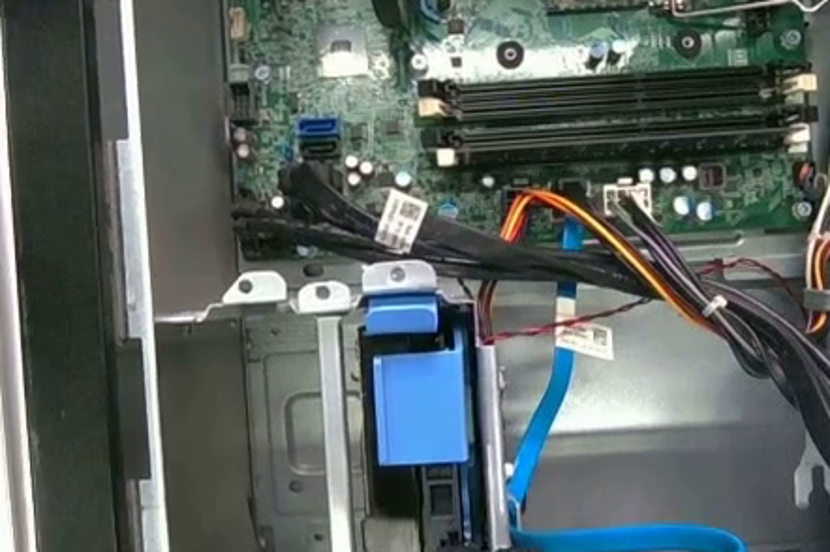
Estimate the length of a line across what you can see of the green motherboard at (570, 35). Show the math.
Actual size: about 24.4 cm
Edge pixels: (228, 35), (806, 35)
Size in the image = 806 - 228 = 578 px
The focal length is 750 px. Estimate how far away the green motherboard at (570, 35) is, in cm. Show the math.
Depth = focal length * actual size / size in the image = 750 * 24.4 / 578 = 31.7 cm
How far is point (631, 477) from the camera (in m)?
0.333
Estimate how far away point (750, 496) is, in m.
0.331
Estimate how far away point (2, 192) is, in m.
0.339
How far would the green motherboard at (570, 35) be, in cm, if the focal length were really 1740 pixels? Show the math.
Depth = focal length * actual size / size in the image = 1740 * 24.4 / 578 = 73.5 cm
